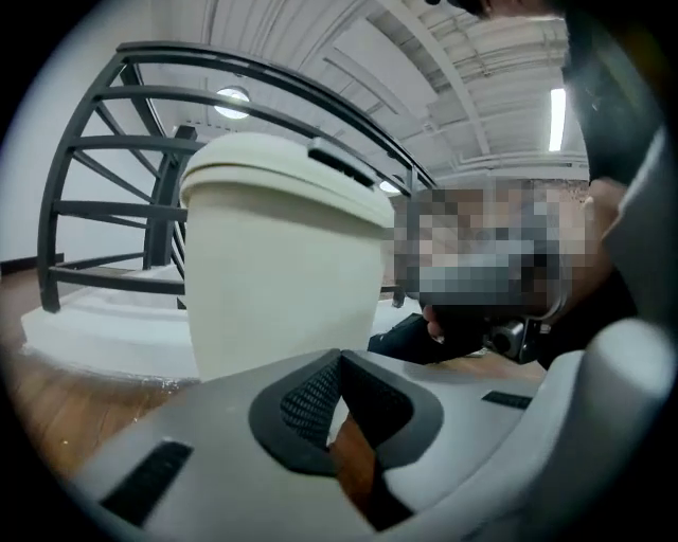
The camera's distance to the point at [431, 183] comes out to 97.9 cm.
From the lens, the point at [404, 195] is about 87.7 cm away.
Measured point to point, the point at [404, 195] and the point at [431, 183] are 33.8 cm apart.
